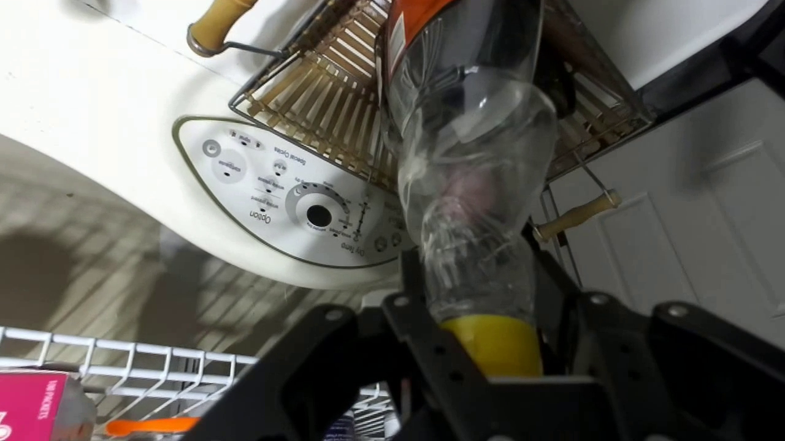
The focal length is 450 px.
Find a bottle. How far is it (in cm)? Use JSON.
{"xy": [467, 112], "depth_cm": 18.6}
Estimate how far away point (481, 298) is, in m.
0.140
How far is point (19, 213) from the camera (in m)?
0.620
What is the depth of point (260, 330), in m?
0.765
